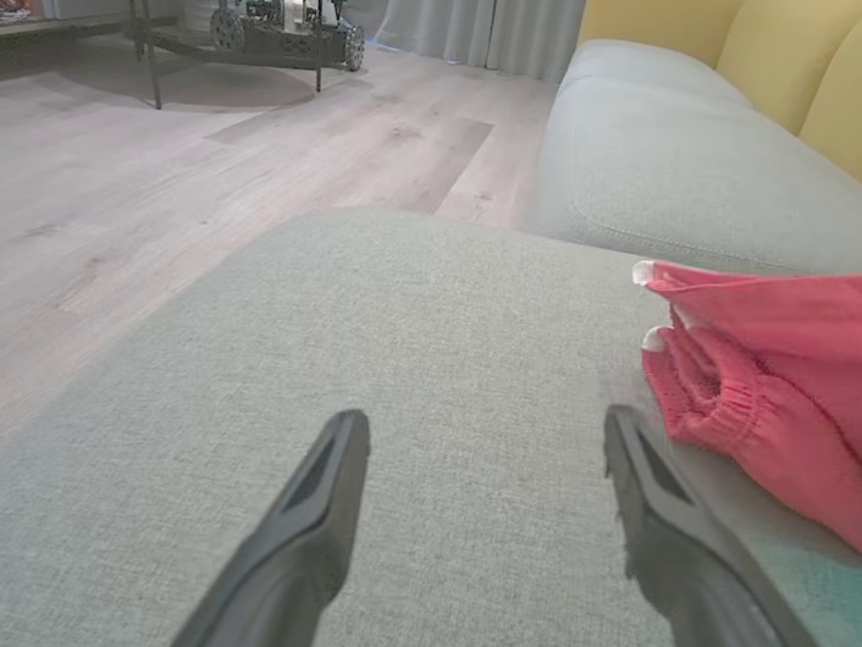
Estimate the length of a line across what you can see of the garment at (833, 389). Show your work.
Physical span ≈ 10.5 cm
Opposite edges: (828, 526), (838, 276)
Span in pixels = √((838 - 828)² + (526 - 276)²) = 250 px
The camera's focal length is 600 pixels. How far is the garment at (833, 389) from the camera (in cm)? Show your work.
Depth = focal length · physical span / span in pixels = 600 · 10.5 / 250 = 25.2 cm
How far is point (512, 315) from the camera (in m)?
0.383
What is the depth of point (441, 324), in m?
0.362
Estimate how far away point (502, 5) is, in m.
3.408
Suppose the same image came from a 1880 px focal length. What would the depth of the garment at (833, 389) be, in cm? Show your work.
Depth = focal length · physical span / span in pixels = 1880 · 10.5 / 250 = 79.0 cm
